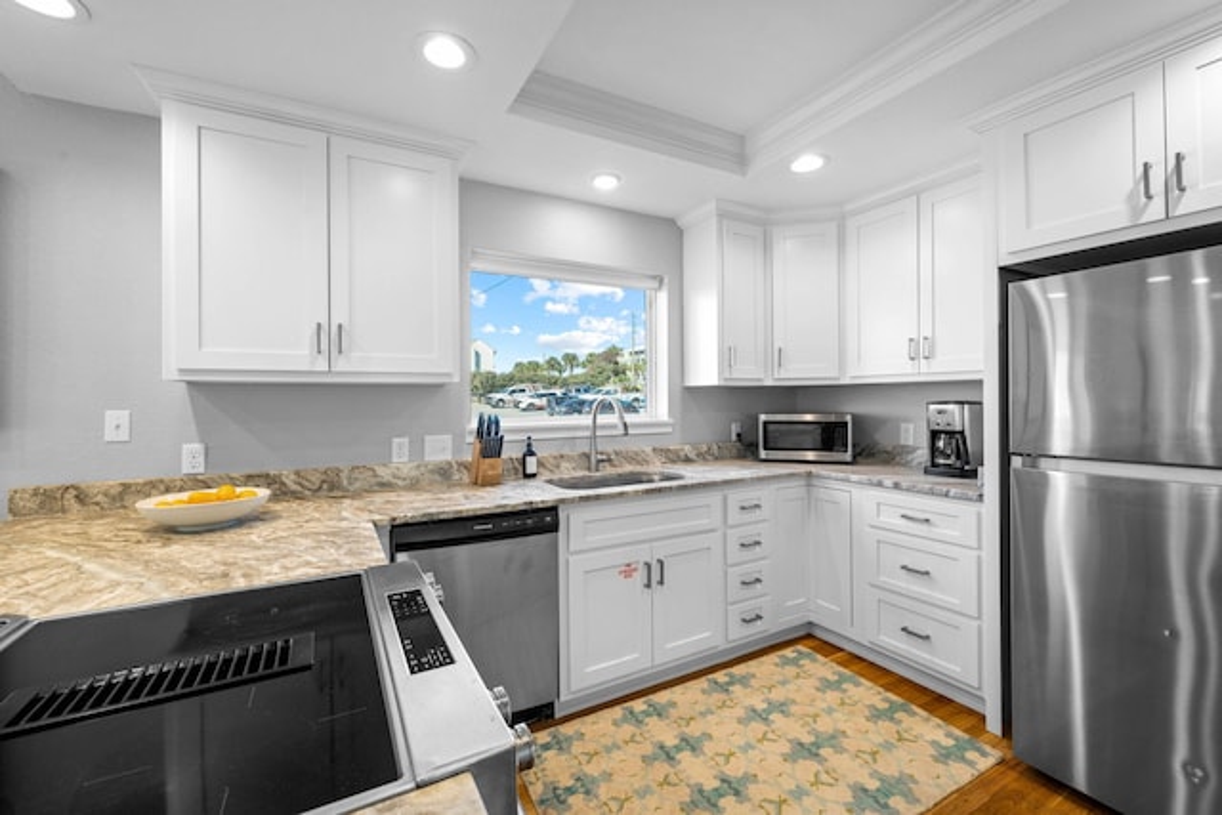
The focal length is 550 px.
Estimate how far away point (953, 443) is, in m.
2.434
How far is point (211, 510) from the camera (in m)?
1.551
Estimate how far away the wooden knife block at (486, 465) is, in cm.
244.5
